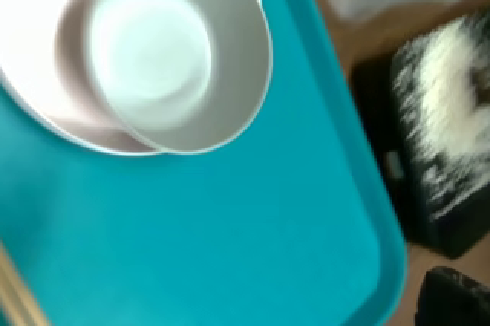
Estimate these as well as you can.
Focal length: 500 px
Measured from the camera, the bowl at (175, 26) is 13 inches away.
